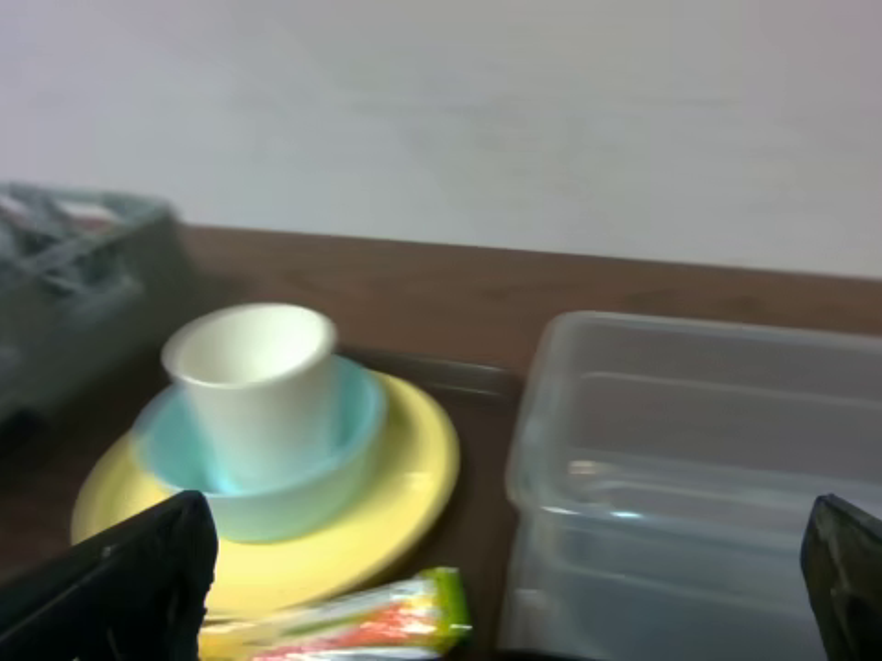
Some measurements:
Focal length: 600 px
Query: To get the bowl at pixel (276, 513) onto the small yellow-green plastic snack wrapper at pixel (403, 621), is the required image direction down or up?
Result: down
Query: which direction does the bowl at pixel (276, 513) need to go to line up with the gripper, right or left as seen in the picture?
Result: right
Query: Image-frame direction for moving the small yellow-green plastic snack wrapper at pixel (403, 621) into line with the gripper: left or right?
Result: right
